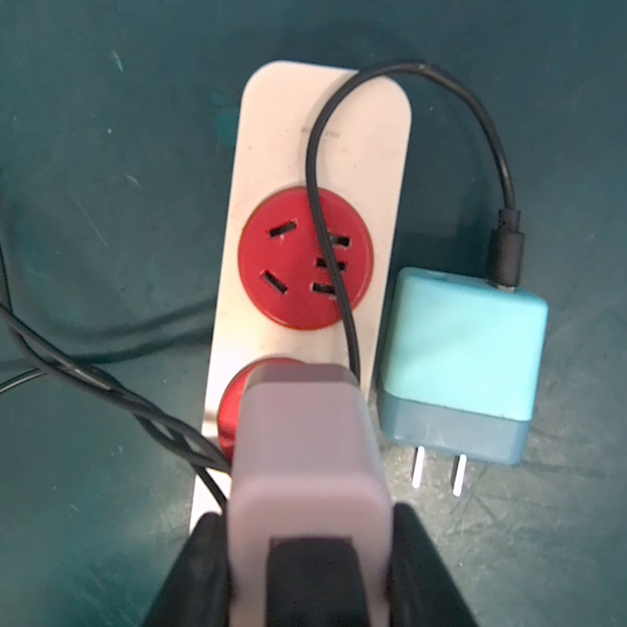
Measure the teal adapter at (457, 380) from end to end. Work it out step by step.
True size ≈ 4.8 cm
Endpoints: (446, 452), (475, 278)
Apparent size = √((475 − 446)² + (452 − 278)²) = 176 px
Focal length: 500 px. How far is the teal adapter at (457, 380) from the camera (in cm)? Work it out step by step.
Distance = focal length × true size ÷ apparent size = 500 × 4.8 ÷ 176 = 13.6 cm
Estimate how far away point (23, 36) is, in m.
0.17
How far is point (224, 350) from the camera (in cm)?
15.0
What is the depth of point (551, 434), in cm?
16.7
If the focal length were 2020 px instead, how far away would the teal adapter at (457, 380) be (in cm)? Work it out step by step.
Distance = focal length × true size ÷ apparent size = 2020 × 4.8 ÷ 176 = 55.1 cm
